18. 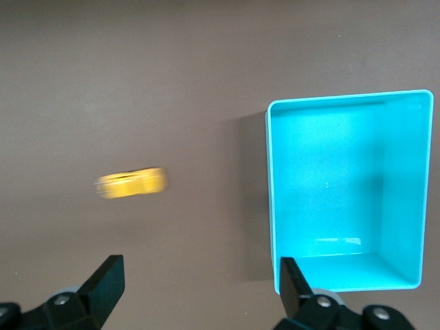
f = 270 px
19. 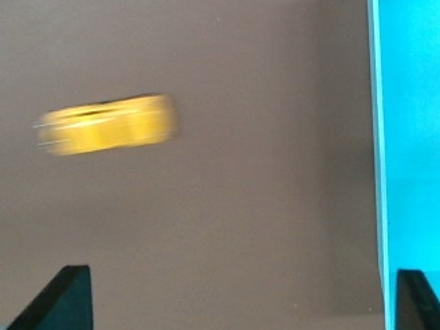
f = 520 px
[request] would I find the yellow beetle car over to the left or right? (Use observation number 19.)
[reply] left
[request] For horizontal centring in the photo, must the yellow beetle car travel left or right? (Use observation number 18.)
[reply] right
